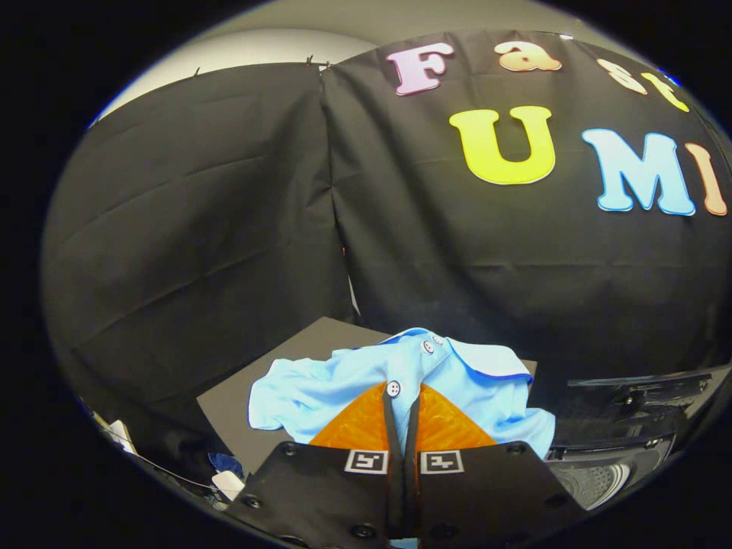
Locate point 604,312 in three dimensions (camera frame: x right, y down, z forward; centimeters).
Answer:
(71.4, 12.5, 49.1)

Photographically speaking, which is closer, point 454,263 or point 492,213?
point 492,213

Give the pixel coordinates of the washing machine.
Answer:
(621, 427)

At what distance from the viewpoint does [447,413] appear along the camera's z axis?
0.09 metres

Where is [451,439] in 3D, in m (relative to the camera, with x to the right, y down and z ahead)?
(0.029, 0.072, 0.071)

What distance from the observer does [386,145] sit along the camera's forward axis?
0.79 meters

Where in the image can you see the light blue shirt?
(400, 380)

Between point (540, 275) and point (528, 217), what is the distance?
20.9cm

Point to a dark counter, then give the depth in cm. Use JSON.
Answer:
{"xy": [241, 404], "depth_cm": 25.7}

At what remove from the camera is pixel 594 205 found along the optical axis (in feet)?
1.48

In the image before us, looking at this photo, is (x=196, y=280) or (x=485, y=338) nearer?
(x=196, y=280)

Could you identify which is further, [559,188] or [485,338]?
[485,338]

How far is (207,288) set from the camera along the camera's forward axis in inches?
26.94

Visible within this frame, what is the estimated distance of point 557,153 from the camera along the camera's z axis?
18.78 inches

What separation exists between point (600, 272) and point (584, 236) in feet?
0.44

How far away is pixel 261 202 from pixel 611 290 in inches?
45.75

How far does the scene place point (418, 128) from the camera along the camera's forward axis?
710 mm

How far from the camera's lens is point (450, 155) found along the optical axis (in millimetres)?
694

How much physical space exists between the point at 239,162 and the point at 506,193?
2.871ft

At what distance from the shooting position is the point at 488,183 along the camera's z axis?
25.84 inches
